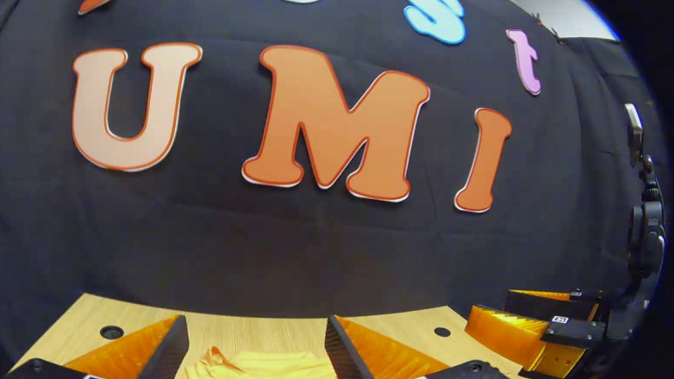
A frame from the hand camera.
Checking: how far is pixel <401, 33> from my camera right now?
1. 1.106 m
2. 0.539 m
2.
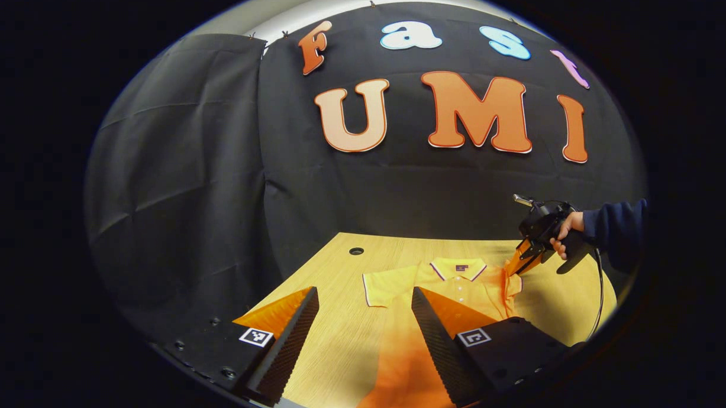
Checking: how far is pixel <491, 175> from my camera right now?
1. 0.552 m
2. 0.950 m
1.
